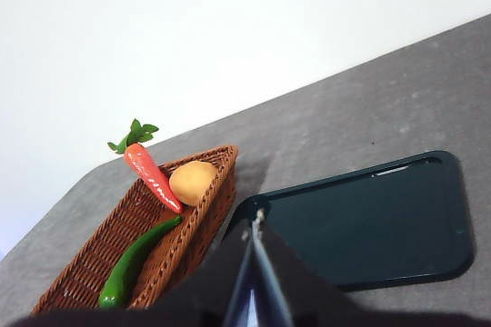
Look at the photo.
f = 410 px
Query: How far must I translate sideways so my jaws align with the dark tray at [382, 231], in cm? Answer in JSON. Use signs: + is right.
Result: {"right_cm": 12}
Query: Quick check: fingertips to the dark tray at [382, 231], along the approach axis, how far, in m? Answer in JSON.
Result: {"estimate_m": 0.23}
